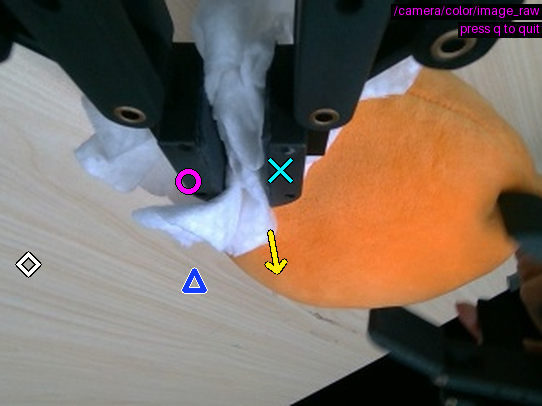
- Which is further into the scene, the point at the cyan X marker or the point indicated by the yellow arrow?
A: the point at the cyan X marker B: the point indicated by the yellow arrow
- B
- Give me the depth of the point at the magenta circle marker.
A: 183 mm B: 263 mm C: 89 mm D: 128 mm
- C
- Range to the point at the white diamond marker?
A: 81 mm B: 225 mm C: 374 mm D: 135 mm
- B
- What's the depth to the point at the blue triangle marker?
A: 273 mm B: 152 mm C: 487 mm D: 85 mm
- A
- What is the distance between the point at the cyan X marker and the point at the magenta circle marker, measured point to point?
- 23 mm
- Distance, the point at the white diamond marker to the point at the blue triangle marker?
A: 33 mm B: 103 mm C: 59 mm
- B
